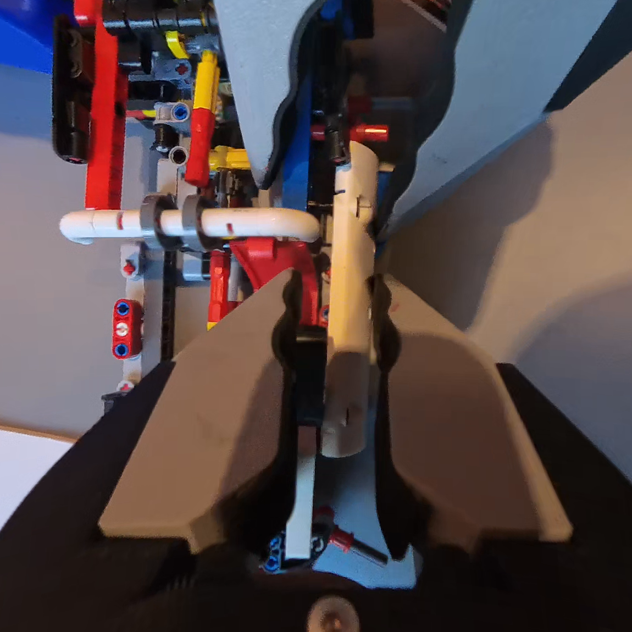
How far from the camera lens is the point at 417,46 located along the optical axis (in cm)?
18.2

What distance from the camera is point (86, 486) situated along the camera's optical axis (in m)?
0.071

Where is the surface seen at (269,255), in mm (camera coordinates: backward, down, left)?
(-131, -18, 13)

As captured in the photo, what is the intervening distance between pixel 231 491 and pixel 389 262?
5.16 inches

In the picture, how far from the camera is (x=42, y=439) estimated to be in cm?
19.9

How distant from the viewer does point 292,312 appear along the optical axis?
119 millimetres

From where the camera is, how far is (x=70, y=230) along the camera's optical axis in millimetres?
136

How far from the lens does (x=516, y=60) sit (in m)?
0.088

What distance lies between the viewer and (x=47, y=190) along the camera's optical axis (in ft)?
0.669

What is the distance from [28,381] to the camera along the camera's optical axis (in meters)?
0.203

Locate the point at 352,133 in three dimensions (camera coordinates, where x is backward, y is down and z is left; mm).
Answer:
(-136, -56, -12)

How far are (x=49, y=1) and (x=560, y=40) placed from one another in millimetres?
163

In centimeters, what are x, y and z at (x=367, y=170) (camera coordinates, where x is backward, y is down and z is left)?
(-13.7, -4.5, -1.6)

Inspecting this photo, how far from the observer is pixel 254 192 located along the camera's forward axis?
163 millimetres
